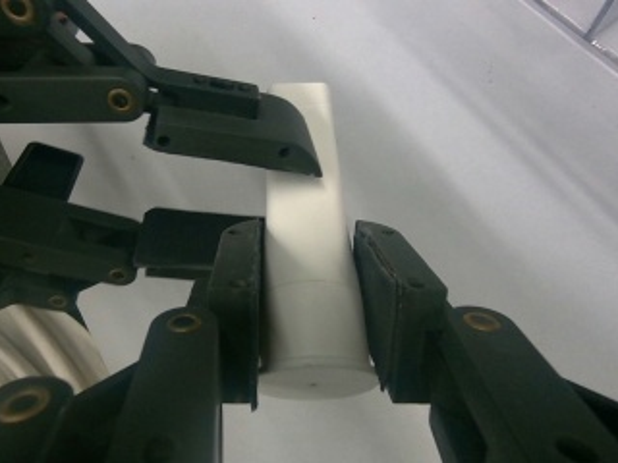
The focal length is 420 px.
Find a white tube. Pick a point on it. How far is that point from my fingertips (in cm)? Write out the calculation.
Where the fingertips would meet: at (302, 255), depth ~ 11.2 cm
White tube: at (317, 367), depth ~ 7.1 cm
Ahead = object depth - fingertip depth = 7.1 - 11.2 = -4.1 cm
Right of the fingertips ~ -0.1 cm
Down from the fingertips ~ 1.7 cm
Distance = sqrt(ahead**2 + right**2 + down**2) = sqrt((-4.1)**2 + (-0.1)**2 + 1.7**2) = 4.4 cm
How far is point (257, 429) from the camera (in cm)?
17.9
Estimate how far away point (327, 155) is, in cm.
9.4
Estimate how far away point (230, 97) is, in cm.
10.7
